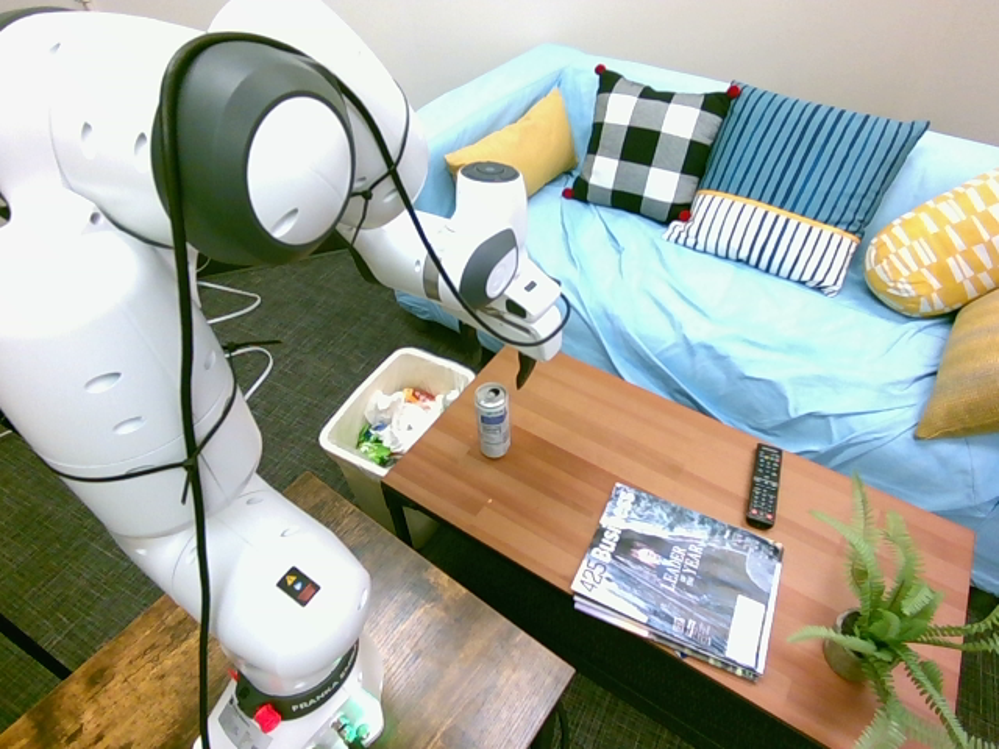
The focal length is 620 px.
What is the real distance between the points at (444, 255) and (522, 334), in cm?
20.6
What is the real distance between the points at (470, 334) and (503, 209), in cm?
27.0
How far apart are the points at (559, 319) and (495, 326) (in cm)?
9.7
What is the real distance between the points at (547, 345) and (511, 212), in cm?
18.8
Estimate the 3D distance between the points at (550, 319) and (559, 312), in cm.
2.0
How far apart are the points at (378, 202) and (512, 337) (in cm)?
40.8
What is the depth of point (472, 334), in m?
0.928
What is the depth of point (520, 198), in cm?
71.6
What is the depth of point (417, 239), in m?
0.680
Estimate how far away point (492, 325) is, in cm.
86.7
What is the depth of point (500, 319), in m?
0.846
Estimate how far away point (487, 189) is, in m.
0.684
